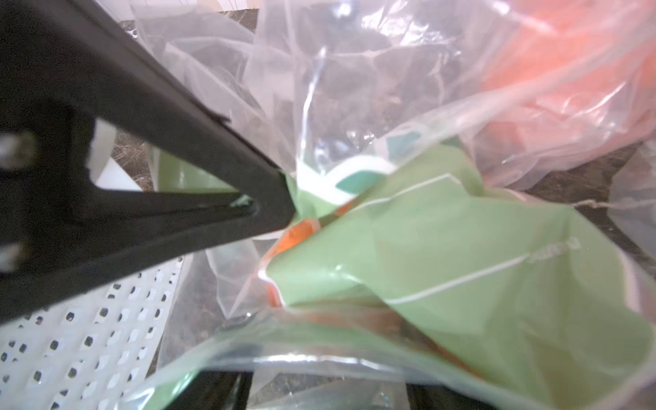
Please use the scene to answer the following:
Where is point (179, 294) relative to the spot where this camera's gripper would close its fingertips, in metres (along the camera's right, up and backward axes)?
(-0.113, -0.014, -0.079)

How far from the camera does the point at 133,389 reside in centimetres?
15.0

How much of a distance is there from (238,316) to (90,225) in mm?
118

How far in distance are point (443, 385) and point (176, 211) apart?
0.297 ft

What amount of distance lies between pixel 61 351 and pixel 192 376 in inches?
3.58

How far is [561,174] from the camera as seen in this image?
0.14 meters

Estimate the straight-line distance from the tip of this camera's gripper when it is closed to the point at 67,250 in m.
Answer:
0.08

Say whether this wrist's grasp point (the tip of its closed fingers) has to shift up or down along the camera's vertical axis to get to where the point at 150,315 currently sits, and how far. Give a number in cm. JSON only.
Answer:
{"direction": "down", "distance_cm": 2.1}

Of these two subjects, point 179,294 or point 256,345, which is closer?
point 256,345

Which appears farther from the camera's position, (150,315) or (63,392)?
(150,315)

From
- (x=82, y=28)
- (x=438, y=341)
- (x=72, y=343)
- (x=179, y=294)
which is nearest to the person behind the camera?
(x=82, y=28)

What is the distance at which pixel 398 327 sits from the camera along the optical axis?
74 mm

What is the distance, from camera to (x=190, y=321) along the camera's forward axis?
163mm

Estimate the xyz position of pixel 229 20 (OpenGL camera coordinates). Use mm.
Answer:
(-146, 256, -342)

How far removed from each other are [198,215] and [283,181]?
27 mm

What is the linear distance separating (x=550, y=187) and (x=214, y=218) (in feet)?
0.60

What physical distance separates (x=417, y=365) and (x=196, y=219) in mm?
77

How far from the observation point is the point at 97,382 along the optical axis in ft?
0.43

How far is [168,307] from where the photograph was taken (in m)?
0.17

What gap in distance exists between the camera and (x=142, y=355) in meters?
0.15

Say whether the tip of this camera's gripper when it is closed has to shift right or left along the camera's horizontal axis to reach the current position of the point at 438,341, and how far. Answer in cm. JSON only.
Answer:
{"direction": "right", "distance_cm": 3.2}

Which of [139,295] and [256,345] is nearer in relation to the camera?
[256,345]

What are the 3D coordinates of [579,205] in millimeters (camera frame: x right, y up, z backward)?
(147, -1, -133)

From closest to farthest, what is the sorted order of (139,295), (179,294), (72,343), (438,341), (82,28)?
(82,28), (438,341), (72,343), (139,295), (179,294)

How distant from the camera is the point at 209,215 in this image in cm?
7.0

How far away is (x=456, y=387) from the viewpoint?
0.06 meters

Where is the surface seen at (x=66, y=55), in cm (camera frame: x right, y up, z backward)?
(-3.7, 2.0, -3.3)
